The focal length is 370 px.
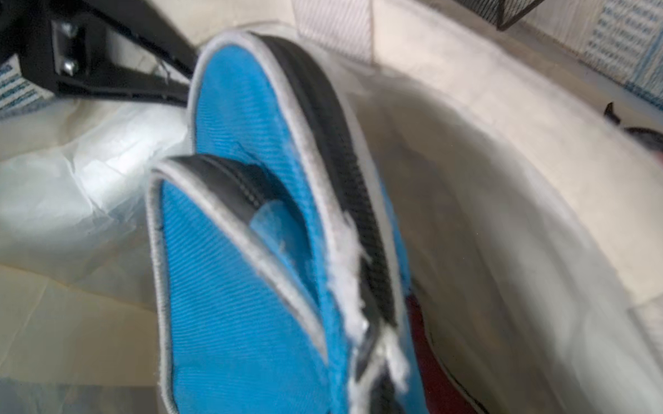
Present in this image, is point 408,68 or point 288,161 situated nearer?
point 288,161

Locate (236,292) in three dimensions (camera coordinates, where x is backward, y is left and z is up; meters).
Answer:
(-0.123, 0.030, -0.026)

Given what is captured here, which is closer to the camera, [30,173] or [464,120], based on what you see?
[464,120]

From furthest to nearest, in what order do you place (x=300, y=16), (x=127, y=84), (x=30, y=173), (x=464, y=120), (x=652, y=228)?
(x=30, y=173)
(x=127, y=84)
(x=300, y=16)
(x=464, y=120)
(x=652, y=228)

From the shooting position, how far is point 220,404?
15.5 centimetres

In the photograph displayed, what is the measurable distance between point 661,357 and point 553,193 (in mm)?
41

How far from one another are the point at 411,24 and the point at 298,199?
5.9cm

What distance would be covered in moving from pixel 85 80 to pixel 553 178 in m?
0.186

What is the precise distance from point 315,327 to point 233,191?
4.3cm

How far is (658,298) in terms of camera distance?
7.7 centimetres

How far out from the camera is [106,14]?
156mm

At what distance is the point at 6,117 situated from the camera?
18.6 centimetres

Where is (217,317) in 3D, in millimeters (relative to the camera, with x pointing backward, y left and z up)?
(-138, 41, -38)

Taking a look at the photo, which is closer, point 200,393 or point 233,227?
point 233,227

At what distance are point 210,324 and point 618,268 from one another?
5.13 inches

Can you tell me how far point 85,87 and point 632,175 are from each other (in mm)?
202

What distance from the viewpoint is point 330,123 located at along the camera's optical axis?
0.088 m

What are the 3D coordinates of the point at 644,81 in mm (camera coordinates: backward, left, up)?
(-432, -381, 142)

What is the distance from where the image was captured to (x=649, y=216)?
0.078 meters

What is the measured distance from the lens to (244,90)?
10.7 cm

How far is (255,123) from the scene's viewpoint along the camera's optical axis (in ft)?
0.345

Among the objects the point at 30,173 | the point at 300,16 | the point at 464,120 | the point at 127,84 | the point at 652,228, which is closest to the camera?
the point at 652,228

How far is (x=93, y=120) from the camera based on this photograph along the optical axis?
19.6 centimetres
